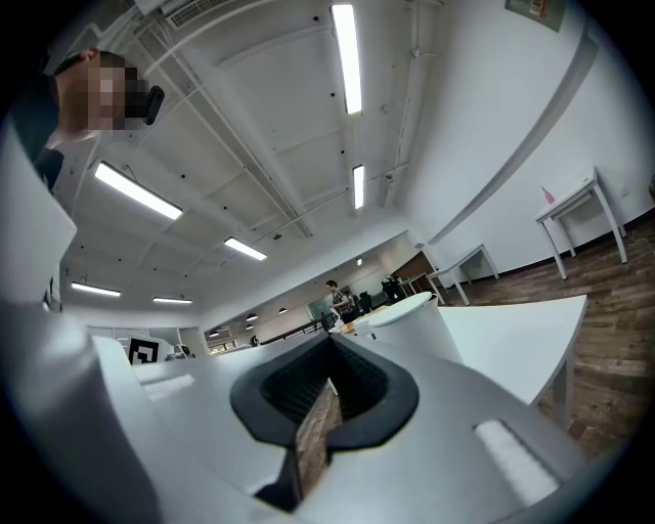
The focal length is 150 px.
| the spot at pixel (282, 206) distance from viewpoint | 305 centimetres |
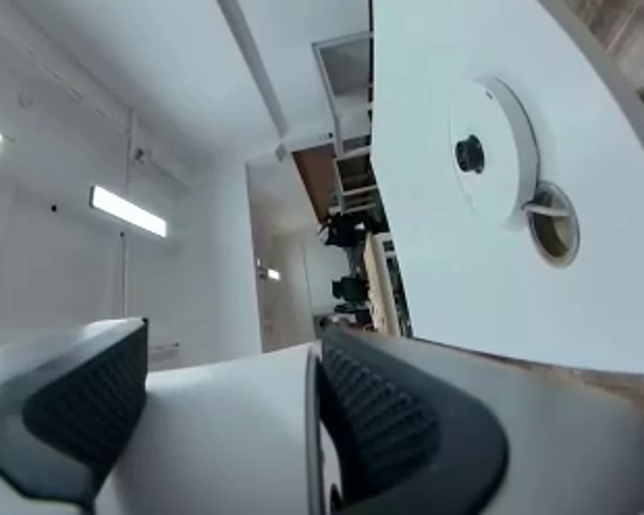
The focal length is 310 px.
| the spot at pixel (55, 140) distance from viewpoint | 197 centimetres |
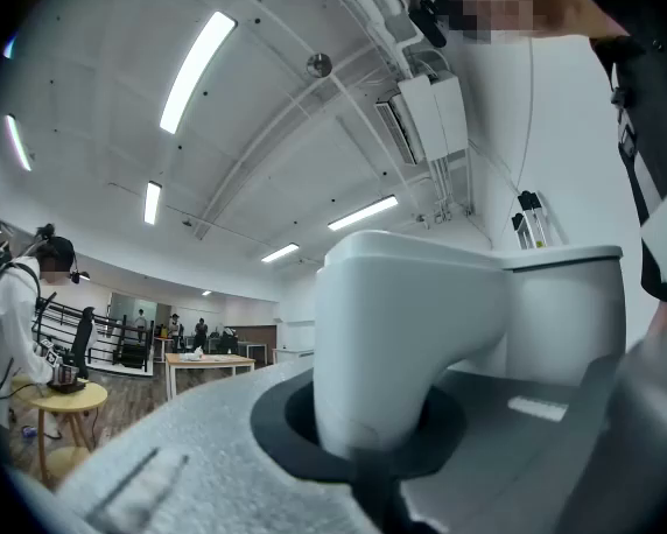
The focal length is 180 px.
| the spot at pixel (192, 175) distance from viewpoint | 226 centimetres |
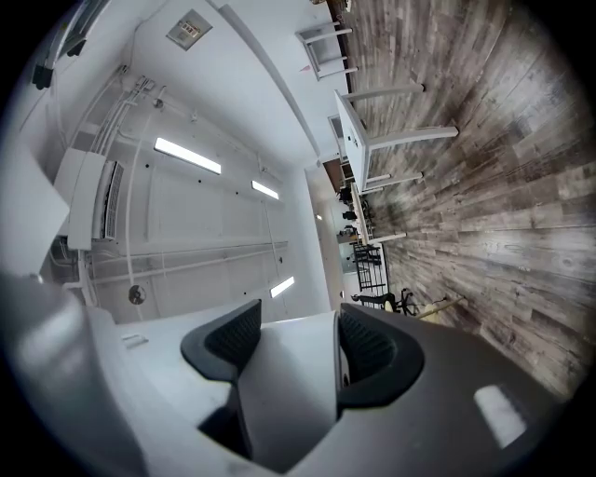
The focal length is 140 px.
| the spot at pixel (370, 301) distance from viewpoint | 248 centimetres |
